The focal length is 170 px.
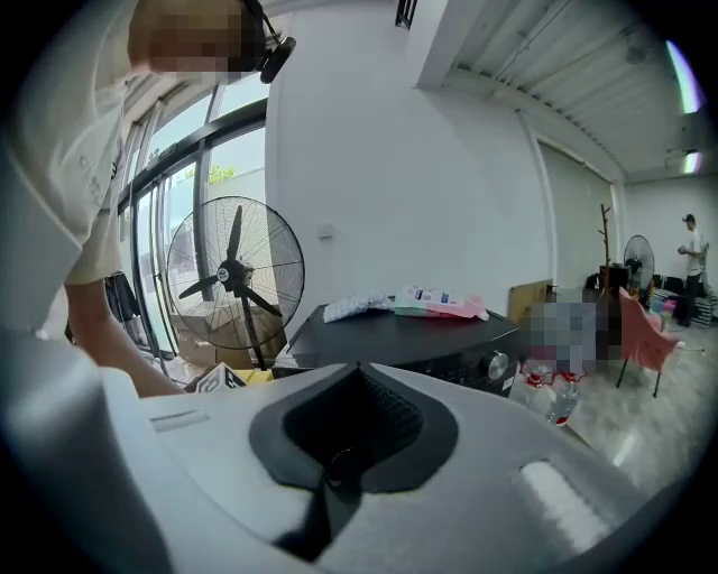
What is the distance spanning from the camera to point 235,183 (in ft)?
4.011

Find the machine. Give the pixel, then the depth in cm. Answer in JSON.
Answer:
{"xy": [398, 336], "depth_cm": 38.7}

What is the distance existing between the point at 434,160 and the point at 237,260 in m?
1.311

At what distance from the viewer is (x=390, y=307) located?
0.557 metres

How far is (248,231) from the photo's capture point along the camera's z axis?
0.750 metres

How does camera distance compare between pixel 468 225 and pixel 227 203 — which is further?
pixel 468 225

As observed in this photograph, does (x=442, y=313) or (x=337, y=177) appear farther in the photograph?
(x=337, y=177)

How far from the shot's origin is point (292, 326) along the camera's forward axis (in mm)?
1088

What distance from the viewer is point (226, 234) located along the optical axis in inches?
28.86

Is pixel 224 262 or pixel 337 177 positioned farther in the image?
pixel 337 177

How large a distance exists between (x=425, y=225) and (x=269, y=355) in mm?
1807

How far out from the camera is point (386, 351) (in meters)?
0.337

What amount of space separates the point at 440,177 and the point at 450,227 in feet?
1.093

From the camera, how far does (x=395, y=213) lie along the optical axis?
986 mm

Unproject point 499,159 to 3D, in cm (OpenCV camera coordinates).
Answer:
(107.9, -93.4, 91.8)

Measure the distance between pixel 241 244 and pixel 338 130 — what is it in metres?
0.934

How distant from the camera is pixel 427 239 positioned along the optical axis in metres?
1.009

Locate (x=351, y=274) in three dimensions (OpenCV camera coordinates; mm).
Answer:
(-49, -41, 1041)
